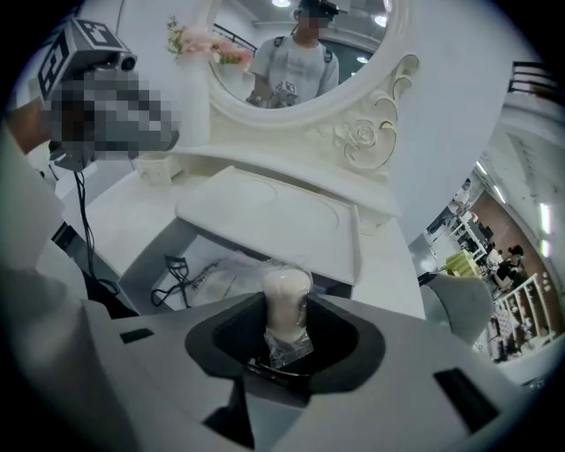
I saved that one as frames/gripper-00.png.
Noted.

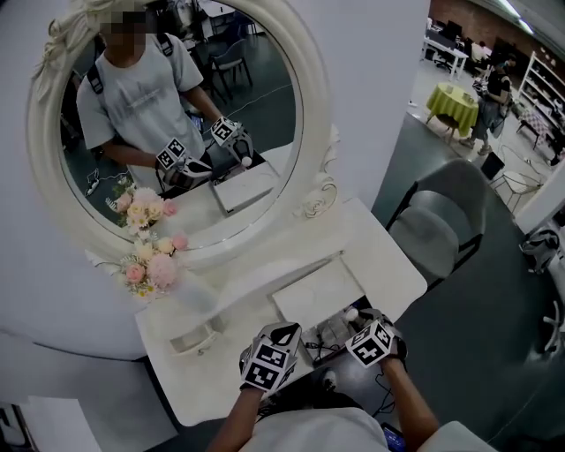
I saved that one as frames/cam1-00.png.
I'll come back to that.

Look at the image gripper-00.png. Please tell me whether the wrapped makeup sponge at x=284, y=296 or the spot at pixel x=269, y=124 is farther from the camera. the spot at pixel x=269, y=124
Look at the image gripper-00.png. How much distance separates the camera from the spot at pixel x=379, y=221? approx. 258 millimeters
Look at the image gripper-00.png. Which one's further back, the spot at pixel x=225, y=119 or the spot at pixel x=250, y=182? the spot at pixel x=225, y=119
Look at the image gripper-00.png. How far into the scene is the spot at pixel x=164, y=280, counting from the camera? approx. 142 millimeters
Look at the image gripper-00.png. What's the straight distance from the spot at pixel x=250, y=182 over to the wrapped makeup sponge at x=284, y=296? approx. 186 millimeters
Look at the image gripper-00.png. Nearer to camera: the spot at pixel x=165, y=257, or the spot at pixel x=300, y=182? the spot at pixel x=165, y=257
